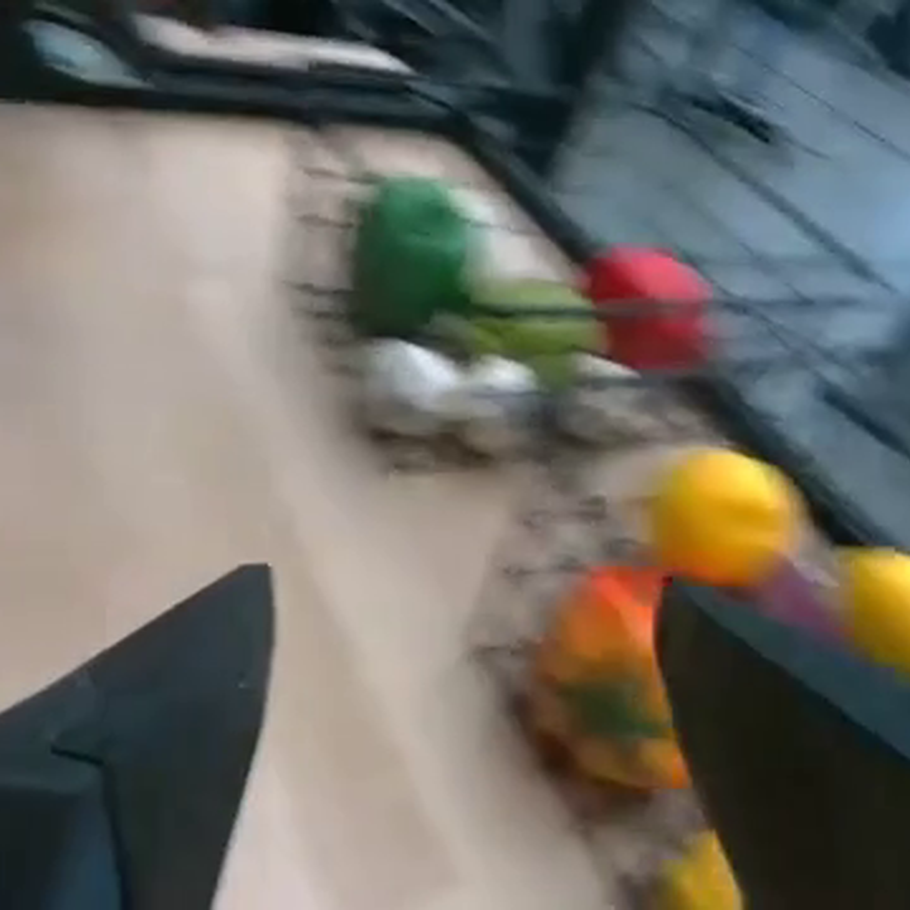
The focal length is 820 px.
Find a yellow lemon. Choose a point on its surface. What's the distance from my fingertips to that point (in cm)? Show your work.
Where the fingertips would meet: at (474, 601), depth ≈ 10.9 cm
Yellow lemon: at (729, 509), depth ≈ 28.8 cm
Forward = object depth − fingertip depth = 28.8 − 10.9 = 17.9 cm
Right of the fingertips ≈ 10.7 cm
Down from the fingertips ≈ -0.2 cm
Straight-line distance = √(forward² + right² + down²) = √(17.9² + 10.7² + (-0.2)²) = 20.9 cm
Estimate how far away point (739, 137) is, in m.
4.029
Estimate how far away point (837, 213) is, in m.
3.685
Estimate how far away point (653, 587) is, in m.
0.290
